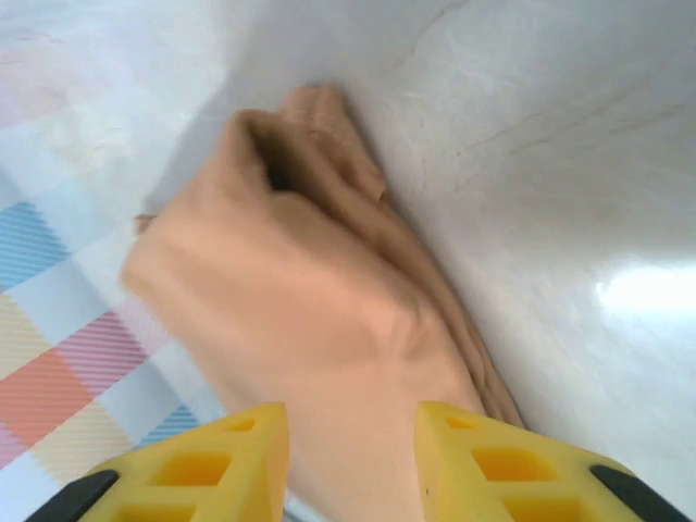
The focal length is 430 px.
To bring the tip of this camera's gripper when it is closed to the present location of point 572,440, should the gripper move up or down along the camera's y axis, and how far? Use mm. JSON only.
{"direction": "down", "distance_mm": 20}

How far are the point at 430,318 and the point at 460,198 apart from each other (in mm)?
34

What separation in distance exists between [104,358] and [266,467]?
23.59 inches

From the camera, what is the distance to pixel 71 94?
0.766 feet

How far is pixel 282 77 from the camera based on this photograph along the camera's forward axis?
125 mm

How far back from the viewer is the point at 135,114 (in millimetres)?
198

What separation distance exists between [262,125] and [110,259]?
33.7cm

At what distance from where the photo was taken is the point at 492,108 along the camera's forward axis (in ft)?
0.298

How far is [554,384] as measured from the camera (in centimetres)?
12.3

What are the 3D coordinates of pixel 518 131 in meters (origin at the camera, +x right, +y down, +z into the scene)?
(0.037, -0.028, 0.090)

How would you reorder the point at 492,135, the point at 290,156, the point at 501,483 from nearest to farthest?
1. the point at 501,483
2. the point at 492,135
3. the point at 290,156

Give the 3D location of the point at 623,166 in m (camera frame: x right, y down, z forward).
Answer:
(0.054, -0.018, 0.081)

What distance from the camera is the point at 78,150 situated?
0.912ft

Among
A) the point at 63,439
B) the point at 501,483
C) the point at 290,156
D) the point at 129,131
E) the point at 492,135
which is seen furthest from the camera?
the point at 63,439

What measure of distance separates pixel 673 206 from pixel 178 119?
0.168 metres

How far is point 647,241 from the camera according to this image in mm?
85

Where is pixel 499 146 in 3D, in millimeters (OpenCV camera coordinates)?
(35, -26, 94)

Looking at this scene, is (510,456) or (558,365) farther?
(558,365)

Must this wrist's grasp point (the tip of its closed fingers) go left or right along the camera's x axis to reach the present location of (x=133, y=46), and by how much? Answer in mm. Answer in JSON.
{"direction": "left", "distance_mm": 84}

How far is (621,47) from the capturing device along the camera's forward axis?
0.071 m

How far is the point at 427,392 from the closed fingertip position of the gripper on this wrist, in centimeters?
4.8

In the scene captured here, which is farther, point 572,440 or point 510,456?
point 572,440

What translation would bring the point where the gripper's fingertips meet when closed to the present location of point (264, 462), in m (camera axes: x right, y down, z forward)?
(-0.015, -0.001, -0.021)

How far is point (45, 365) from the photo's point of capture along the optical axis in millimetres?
535

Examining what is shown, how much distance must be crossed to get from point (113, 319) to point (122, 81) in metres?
0.484

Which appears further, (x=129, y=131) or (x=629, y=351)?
(x=129, y=131)
